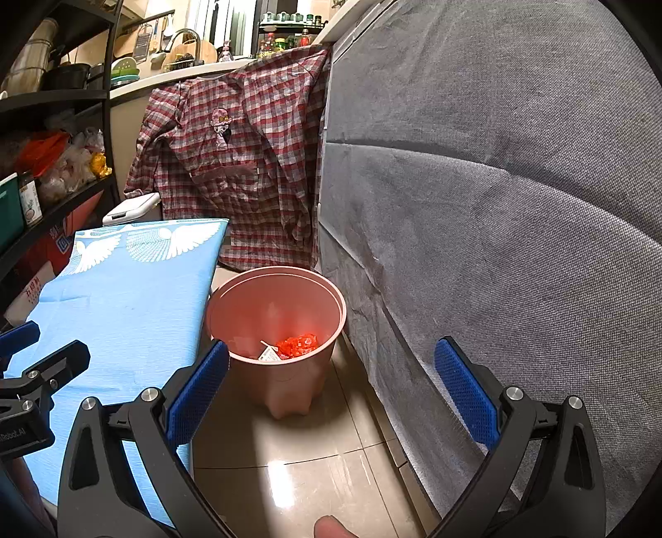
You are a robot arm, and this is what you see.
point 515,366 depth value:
12.0 centimetres
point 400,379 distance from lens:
28.5 centimetres
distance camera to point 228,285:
47.6 centimetres
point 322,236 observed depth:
59.1 centimetres
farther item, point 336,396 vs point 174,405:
point 336,396
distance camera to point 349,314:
45.8 centimetres
